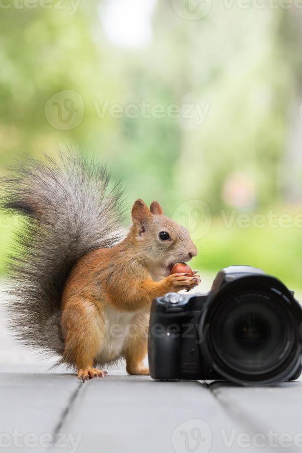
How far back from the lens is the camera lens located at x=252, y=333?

30.8 inches

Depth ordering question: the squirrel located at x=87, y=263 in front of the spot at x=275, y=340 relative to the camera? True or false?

False

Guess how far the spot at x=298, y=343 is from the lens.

30.4 inches

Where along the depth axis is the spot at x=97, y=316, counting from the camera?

35.1 inches

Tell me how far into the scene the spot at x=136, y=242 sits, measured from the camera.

36.4 inches

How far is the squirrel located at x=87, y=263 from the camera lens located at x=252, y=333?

8.8 inches

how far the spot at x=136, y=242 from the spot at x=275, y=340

8.0 inches

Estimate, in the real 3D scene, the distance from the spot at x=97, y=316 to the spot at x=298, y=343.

8.3 inches

